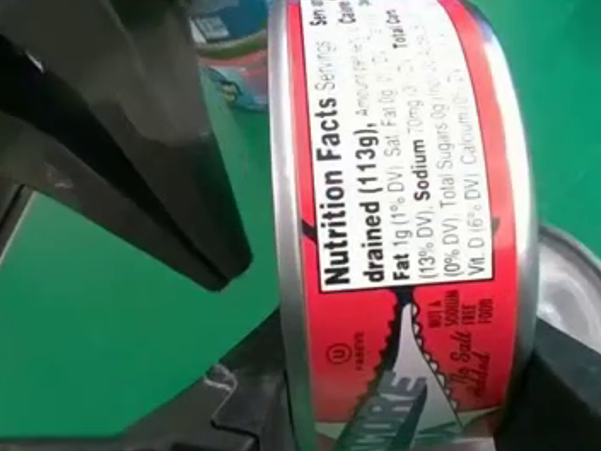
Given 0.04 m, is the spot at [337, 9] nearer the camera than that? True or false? False.
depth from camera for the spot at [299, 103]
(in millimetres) About 73 mm.
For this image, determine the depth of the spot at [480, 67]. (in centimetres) About 7.6 cm.
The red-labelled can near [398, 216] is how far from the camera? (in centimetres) About 6.9 cm.
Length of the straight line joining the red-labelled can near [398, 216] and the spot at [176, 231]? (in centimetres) About 7.7 cm.
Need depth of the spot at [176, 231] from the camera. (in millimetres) About 134 mm.
